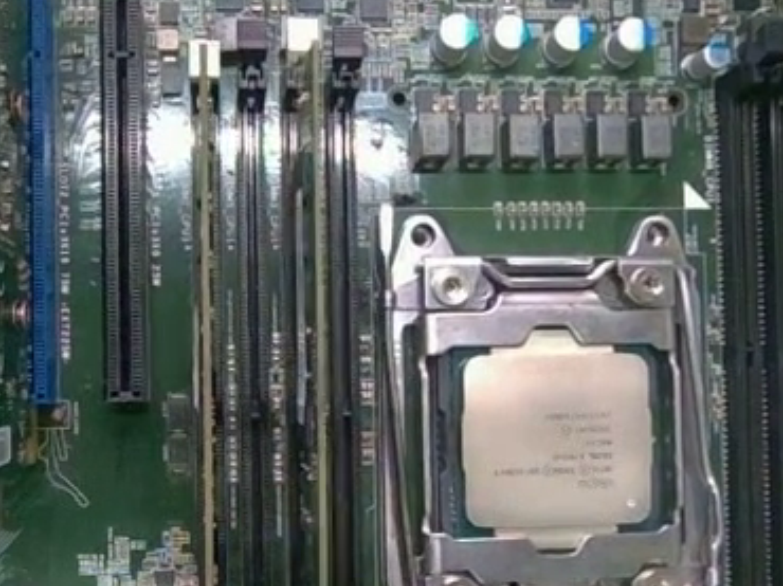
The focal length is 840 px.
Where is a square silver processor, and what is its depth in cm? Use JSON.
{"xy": [568, 352], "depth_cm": 18.9}
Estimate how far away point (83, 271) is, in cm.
18.9
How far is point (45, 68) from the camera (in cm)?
18.4
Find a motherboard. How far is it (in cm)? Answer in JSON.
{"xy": [168, 273], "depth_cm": 19.0}
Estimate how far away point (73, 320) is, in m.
0.19
